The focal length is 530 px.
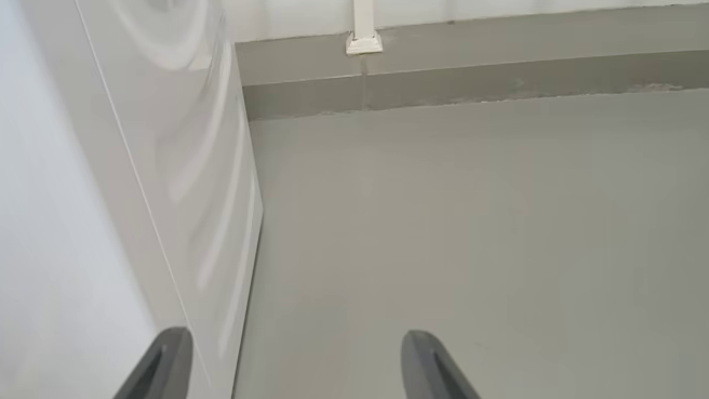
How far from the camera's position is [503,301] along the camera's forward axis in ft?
2.085

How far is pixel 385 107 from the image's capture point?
3.458ft

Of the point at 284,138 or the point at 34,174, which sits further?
the point at 284,138

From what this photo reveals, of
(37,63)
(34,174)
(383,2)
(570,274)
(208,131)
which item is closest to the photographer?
(37,63)

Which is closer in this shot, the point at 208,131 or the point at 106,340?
the point at 106,340

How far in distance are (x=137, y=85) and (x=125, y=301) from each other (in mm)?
138

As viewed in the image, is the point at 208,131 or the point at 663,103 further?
the point at 663,103

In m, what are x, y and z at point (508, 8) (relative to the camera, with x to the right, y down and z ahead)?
(0.305, -0.380, 1.174)

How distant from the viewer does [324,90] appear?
3.370ft

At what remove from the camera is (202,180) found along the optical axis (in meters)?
0.469

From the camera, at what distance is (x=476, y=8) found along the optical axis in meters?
1.170

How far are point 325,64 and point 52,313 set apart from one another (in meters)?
0.813

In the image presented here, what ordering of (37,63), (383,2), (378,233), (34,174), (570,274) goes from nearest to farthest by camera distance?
1. (37,63)
2. (34,174)
3. (570,274)
4. (378,233)
5. (383,2)

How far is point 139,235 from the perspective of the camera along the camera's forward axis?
32.6cm

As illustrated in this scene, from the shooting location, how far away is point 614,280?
25.78 inches

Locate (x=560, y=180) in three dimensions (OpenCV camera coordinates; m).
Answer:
(0.295, -0.024, 0.832)

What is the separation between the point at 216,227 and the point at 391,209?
345mm

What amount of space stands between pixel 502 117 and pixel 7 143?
34.11 inches

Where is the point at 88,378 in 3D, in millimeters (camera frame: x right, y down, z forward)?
(-200, 135, 371)

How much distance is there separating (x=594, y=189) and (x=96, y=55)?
0.709 meters

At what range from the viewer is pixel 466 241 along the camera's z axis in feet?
2.387

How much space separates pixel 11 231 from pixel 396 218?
21.73 inches

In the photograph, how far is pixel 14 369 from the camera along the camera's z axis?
0.364m
